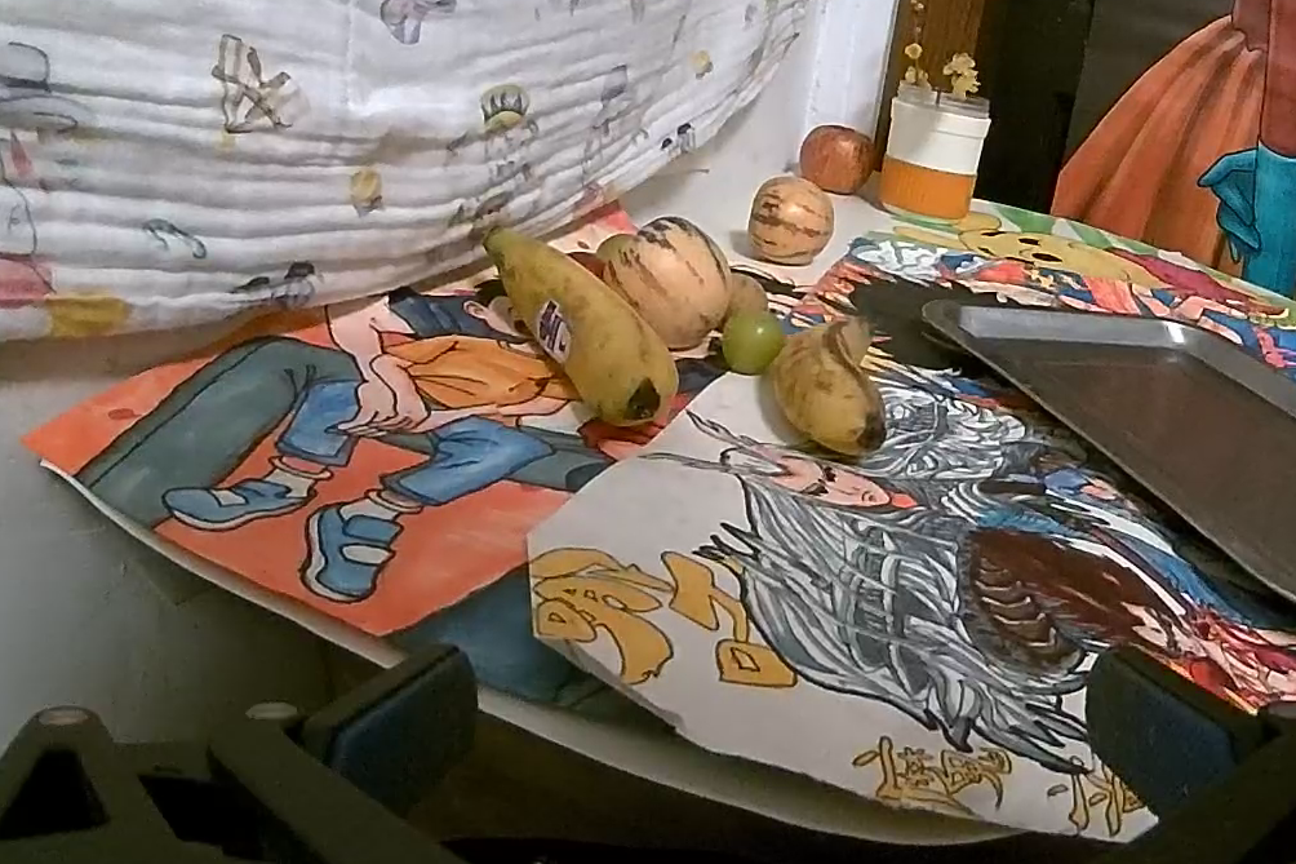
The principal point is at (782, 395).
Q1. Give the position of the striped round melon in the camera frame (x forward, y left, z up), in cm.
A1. (36.5, 4.2, 4.8)

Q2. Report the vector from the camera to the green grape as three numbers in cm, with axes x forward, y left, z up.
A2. (37.0, 1.0, 3.1)

